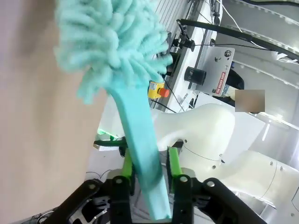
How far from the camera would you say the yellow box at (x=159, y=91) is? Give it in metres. 0.748
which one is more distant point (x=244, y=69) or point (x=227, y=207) point (x=244, y=69)
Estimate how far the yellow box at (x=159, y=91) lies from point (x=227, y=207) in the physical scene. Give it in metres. 0.688
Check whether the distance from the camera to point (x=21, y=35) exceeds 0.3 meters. No
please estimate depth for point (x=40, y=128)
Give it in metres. 0.214
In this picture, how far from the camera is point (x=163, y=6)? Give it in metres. 0.618
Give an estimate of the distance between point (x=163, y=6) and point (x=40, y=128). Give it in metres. 0.667
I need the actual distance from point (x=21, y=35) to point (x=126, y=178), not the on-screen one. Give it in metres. 0.191
